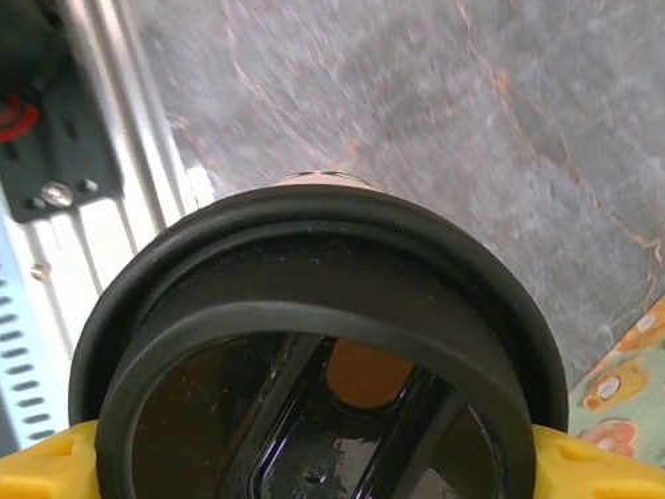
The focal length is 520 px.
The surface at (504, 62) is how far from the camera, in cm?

About 28.7 cm

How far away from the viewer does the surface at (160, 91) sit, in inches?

About 11.9 in

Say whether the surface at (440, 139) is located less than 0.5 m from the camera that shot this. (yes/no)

Yes

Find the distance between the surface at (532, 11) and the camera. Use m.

About 0.284 m

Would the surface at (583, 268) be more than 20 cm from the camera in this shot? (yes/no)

Yes

